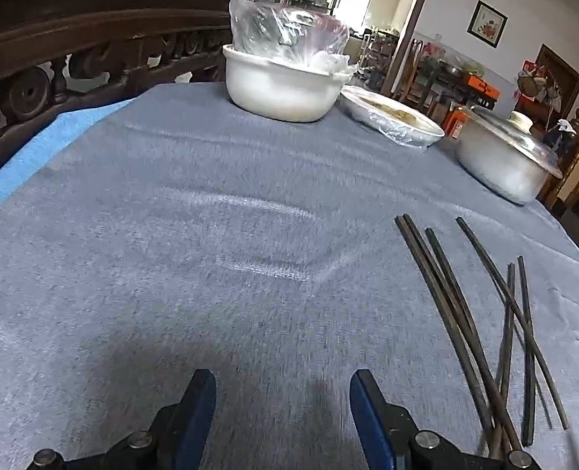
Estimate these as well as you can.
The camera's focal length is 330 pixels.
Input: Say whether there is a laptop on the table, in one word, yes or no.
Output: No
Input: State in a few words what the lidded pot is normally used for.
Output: Cooking food
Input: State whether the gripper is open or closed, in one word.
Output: Open
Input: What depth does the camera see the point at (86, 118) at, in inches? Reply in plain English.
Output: In this image, the depth of the point at (86, 118) is roughly 12.2 inches.
